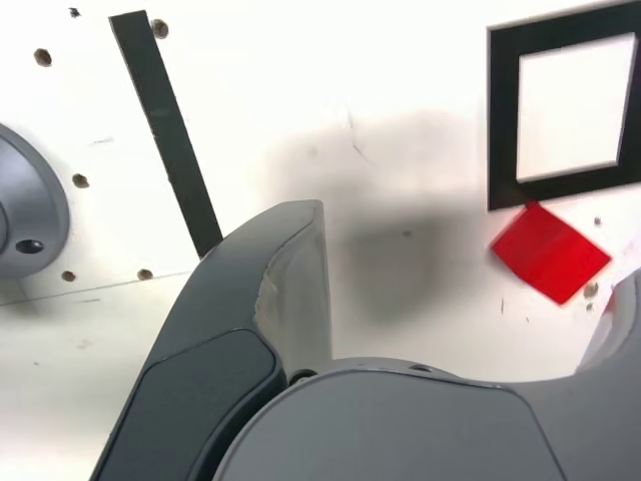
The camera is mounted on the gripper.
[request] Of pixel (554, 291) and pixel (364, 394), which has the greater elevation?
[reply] It's pixel (364, 394).
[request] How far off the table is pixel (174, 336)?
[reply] It's 16.8 centimeters up.
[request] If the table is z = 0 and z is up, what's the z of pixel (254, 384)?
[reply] It's 18.1 centimeters up.
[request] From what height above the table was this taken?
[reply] It's 22.9 centimeters up.
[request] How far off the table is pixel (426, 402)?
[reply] It's 18.9 centimeters up.
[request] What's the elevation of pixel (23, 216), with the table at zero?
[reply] Its height is 1.8 centimeters.
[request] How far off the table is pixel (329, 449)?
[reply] Its height is 19.4 centimeters.
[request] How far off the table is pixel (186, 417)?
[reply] It's 18.5 centimeters up.
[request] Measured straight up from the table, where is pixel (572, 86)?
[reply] Its height is 0.0 centimeters.
